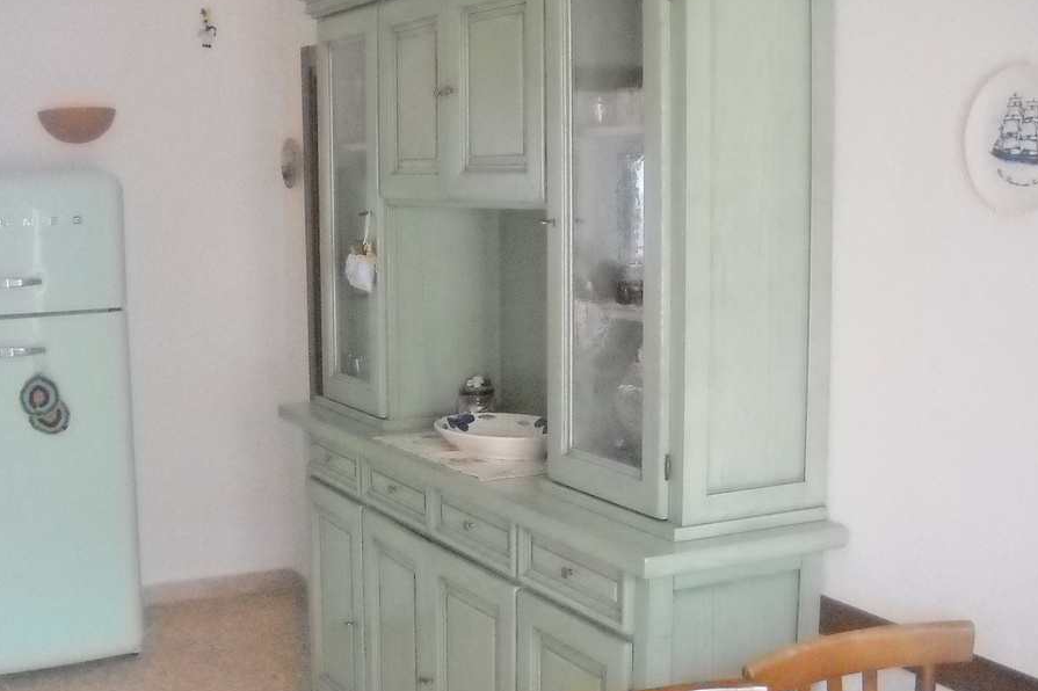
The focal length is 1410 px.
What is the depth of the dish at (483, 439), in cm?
366.2
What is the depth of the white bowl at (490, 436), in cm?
366.2
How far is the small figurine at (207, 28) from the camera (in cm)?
544.9
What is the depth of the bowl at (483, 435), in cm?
366.2
